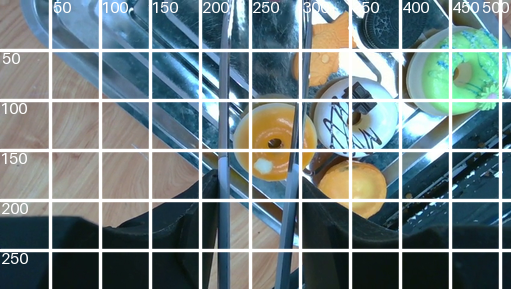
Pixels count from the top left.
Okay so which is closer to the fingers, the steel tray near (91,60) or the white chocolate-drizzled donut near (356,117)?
the white chocolate-drizzled donut
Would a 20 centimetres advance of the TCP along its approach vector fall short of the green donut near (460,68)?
nope
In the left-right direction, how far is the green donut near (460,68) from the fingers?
right: 15.5 centimetres
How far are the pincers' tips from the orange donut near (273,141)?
approx. 7.6 centimetres
